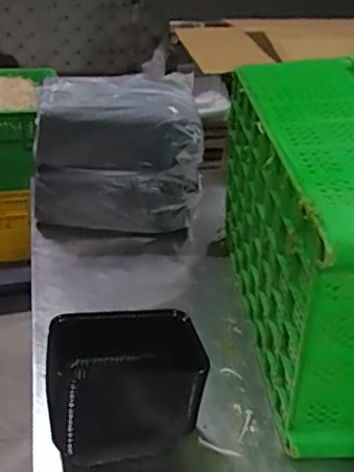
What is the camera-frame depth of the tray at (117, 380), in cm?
76.0
